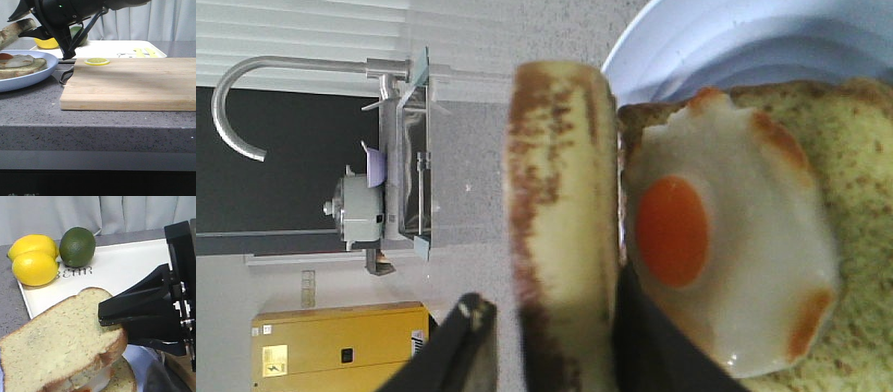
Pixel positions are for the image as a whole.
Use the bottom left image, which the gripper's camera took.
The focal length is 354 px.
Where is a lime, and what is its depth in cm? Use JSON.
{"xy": [77, 245], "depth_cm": 62.2}
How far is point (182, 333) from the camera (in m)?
0.30
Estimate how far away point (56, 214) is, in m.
0.76
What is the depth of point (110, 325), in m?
0.33
